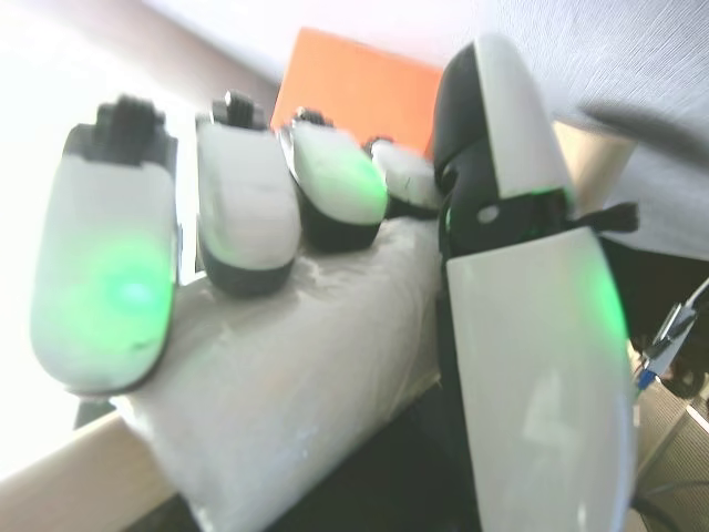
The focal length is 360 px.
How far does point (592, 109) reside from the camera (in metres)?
0.147

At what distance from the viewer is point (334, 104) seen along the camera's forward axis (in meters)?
0.209

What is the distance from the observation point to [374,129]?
0.202 m

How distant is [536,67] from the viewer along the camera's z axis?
0.131 metres
